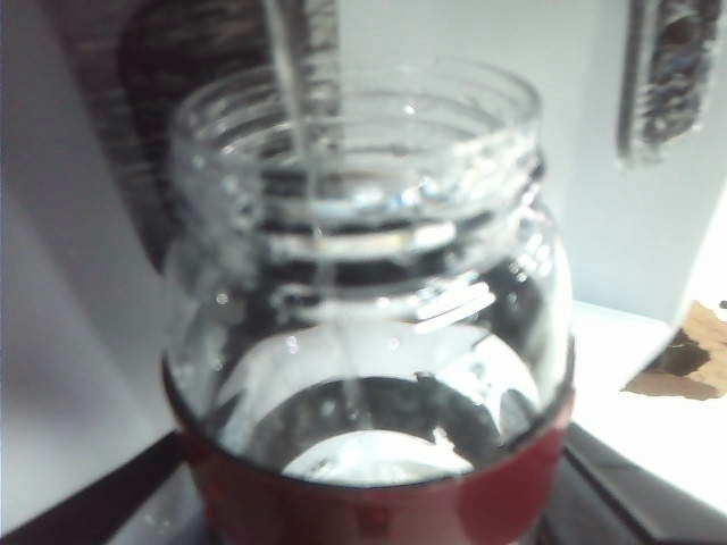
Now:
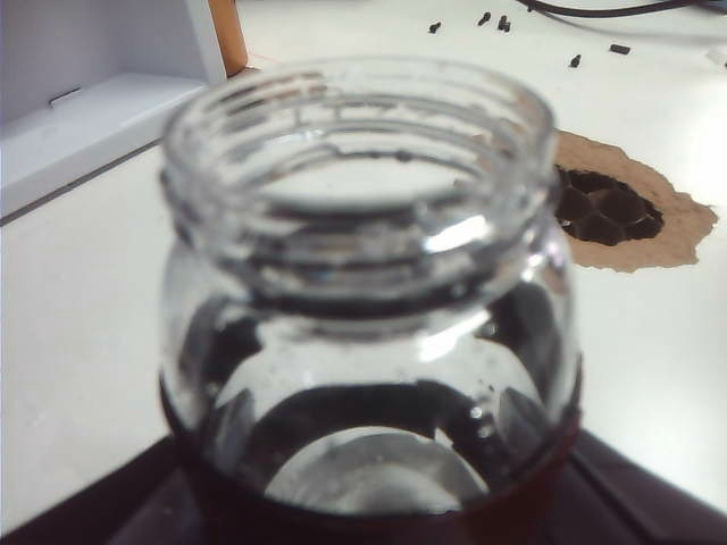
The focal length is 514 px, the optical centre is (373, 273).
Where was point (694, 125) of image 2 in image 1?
out of view
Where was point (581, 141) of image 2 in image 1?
out of view
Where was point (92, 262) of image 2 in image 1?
out of view
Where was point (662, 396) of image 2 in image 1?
out of view
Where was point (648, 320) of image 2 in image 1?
out of view
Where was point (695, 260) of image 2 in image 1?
out of view
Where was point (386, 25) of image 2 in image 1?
out of view
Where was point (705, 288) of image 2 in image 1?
out of view
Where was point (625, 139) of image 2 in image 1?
out of view
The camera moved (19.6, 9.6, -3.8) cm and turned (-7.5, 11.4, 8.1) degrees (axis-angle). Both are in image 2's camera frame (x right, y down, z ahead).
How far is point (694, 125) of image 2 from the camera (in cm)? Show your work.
In image 1: out of view, so can't triangulate
Depth ≈ 26.5 cm
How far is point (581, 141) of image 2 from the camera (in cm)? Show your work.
In image 1: out of view, so can't triangulate
Depth ≈ 25.9 cm
